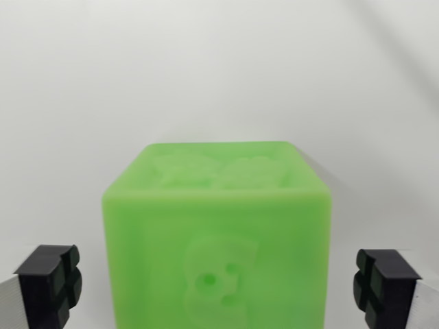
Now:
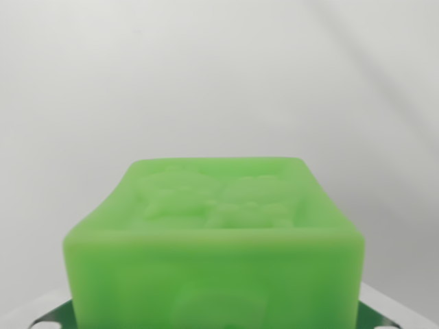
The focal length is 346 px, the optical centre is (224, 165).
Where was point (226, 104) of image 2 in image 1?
[241, 131]
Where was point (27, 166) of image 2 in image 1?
out of view
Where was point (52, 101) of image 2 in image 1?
out of view
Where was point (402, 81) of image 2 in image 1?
out of view
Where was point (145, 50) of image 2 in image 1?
[90, 31]
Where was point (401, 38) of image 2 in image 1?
out of view
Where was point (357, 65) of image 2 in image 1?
out of view
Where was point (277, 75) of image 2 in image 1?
[337, 77]
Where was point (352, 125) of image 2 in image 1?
out of view
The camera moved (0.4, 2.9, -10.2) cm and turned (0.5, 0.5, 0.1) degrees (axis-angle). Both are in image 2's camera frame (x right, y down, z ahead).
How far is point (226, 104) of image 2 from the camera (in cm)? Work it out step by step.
Same point in image 1: (241, 131)
Lens distortion: small
Corrected for the turn = (241, 131) rotated by (-0.5, -0.5, -0.1) degrees = (238, 134)
Shift in y = 134 − 104 = 30 px
Pixels from centre = 134 − 165 = -31 px
Depth = (focal length × move down − pixels from centre × move ahead) / shift = (346 × 2.9 − (-31) × (-10.2)) / 30 = (1003.4 − 316.2) / 30 = 687.2 / 30 = 22.9 cm
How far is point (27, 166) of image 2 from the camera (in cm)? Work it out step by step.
Same point in image 1: out of view, so can't triangulate
Estimated depth ≈ 23.9 cm
